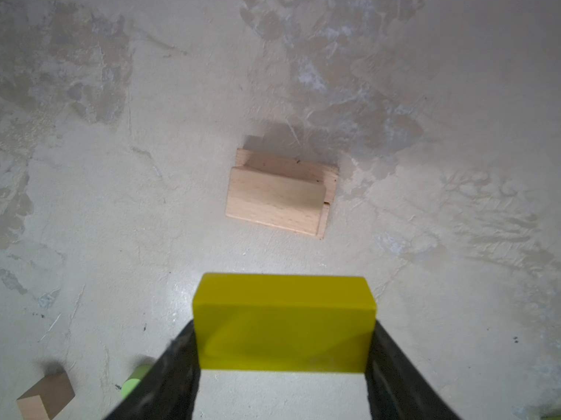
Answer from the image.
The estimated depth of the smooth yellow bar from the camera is 8.2 centimeters.
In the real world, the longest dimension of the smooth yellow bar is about 6.0 centimeters.
